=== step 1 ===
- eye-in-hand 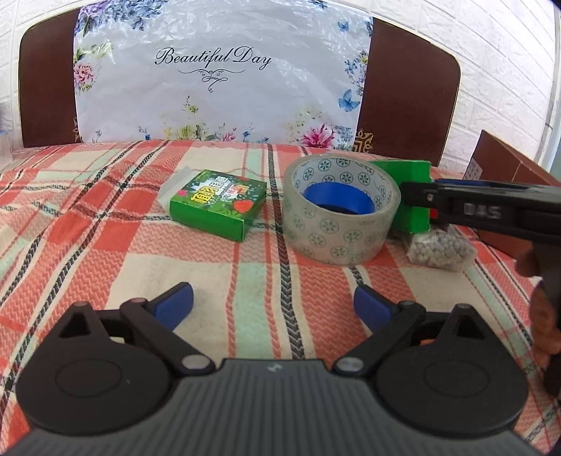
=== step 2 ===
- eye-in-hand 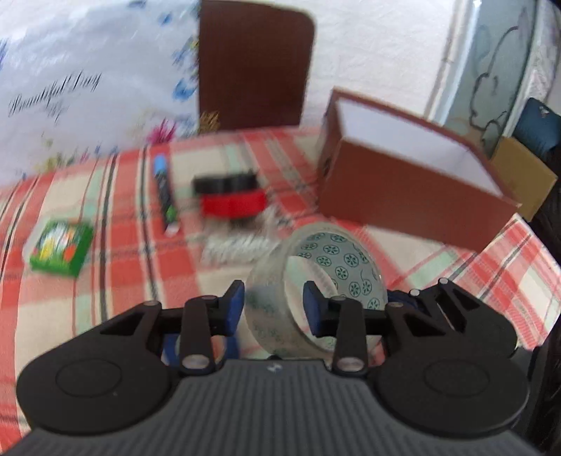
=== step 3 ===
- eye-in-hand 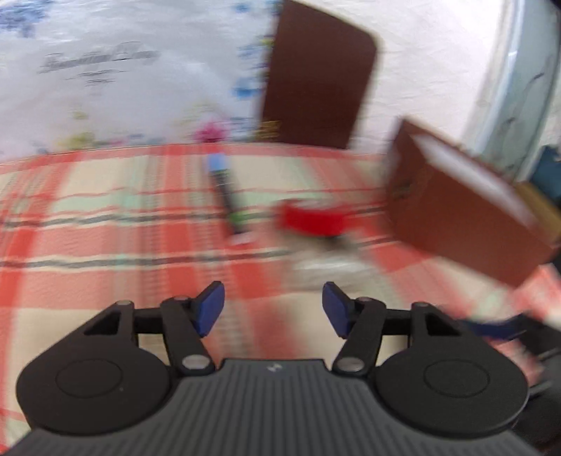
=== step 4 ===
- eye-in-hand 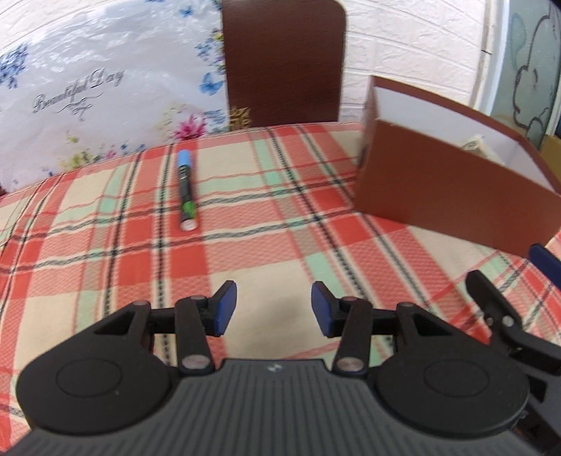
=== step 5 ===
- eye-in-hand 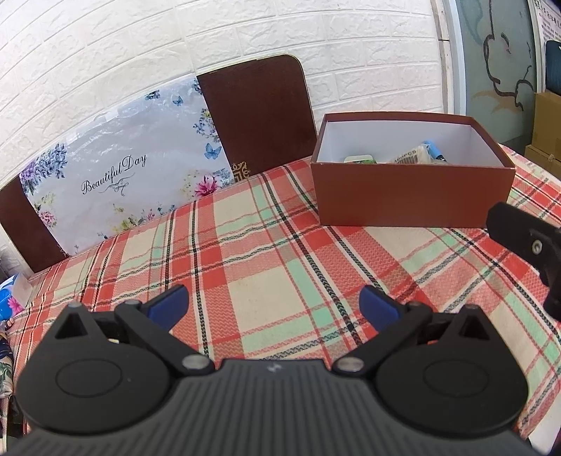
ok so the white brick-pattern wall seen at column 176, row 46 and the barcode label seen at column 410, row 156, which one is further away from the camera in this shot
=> The white brick-pattern wall.
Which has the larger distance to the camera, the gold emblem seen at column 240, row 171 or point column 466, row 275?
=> The gold emblem seen at column 240, row 171.
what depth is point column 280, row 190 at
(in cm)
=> Around 46.5 centimetres.
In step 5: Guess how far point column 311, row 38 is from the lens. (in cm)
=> Around 44.6 centimetres.
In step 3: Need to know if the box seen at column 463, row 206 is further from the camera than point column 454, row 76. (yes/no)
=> No.
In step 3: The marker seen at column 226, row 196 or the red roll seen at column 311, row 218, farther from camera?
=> The marker.
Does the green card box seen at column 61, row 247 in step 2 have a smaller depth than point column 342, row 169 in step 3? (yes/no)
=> Yes.
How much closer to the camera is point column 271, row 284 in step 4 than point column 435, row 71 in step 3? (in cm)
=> 23.8 centimetres.
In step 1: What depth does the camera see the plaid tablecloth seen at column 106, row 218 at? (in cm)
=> Around 18.1 centimetres.
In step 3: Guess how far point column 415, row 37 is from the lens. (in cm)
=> Around 36.6 centimetres.
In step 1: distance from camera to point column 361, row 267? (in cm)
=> Around 17.7 centimetres.
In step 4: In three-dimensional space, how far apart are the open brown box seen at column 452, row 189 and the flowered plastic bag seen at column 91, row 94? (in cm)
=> Around 46.8 centimetres.
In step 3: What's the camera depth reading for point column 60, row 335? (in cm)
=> Around 11.2 centimetres.
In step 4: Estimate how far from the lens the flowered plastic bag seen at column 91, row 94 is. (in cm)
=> Around 28.1 centimetres.
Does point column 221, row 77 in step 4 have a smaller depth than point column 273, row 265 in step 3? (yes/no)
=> No.
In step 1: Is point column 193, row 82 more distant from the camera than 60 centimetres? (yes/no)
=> No.
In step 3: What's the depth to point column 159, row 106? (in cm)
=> Around 30.1 centimetres.
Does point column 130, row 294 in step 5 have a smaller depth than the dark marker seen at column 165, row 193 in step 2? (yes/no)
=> No.
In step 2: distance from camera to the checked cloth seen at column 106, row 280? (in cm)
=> Around 20.0 centimetres.
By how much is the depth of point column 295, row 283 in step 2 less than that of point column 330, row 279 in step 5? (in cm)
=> 6.4 centimetres.
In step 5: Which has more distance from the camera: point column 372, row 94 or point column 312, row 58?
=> Point column 372, row 94.
